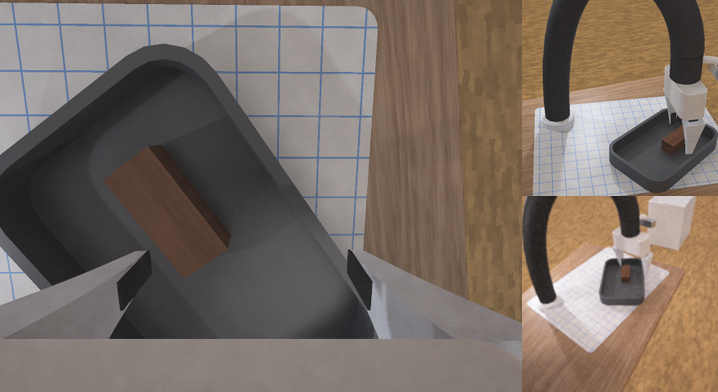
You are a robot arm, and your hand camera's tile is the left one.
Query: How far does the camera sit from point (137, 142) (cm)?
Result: Roughly 21.4 centimeters.
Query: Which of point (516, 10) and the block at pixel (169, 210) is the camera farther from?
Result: Point (516, 10).
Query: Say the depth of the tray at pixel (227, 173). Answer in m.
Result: Roughly 0.219 meters.
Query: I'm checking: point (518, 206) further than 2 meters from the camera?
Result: No.
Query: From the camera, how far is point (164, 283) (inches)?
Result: Roughly 9.2 inches.
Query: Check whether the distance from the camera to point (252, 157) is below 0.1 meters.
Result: No.
